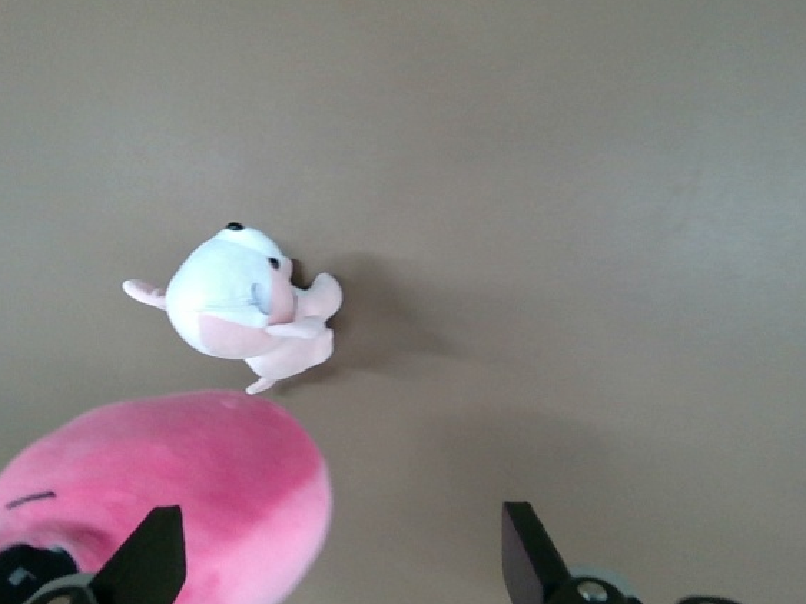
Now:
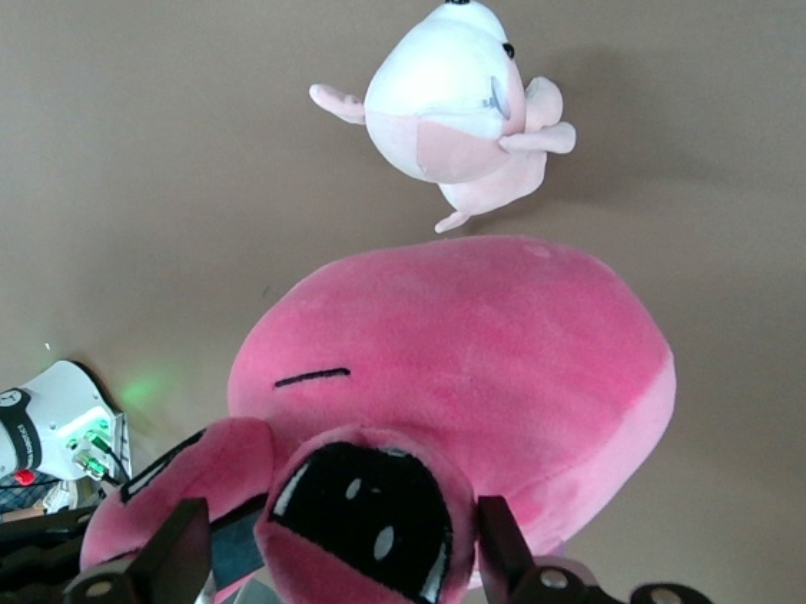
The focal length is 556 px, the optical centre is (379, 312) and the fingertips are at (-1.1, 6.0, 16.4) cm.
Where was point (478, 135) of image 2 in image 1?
[247, 325]
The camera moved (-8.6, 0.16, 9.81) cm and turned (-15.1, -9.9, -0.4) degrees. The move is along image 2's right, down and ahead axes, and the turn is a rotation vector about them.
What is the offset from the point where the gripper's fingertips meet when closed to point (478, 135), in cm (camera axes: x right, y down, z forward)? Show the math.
In image 1: (247, 325)
Lens distortion: small
With the camera's turn undone = (247, 325) rotated by (15.1, 9.9, 0.4) degrees = (344, 176)
Shift in x = 344 − 478 = -134 px
Pixels from centre = 344 − 379 = -35 px
Depth = (focal length × move right − pixels from centre × move ahead) ÷ shift = (556 × (-8.6) − (-35) × 9.81) ÷ (-134) = (-4781.6 − (-343.35)) ÷ (-134) = -4438.25 ÷ (-134) = 33.1 cm
Right of the camera = (x − centre x) × depth ÷ focal length = (478 − 379) × 33.1 ÷ 556 = 5.9 cm
Down from the camera = (y − centre y) × depth ÷ focal length = (135 − 312) × 33.1 ÷ 556 = -10.5 cm
From the fingertips = (right, down, depth) − fingertips = (5.9, -10.5, 33.1) − (-1.1, 6.0, 16.4) = (7.0, -16.5, 16.7) cm
Between the fingers? no
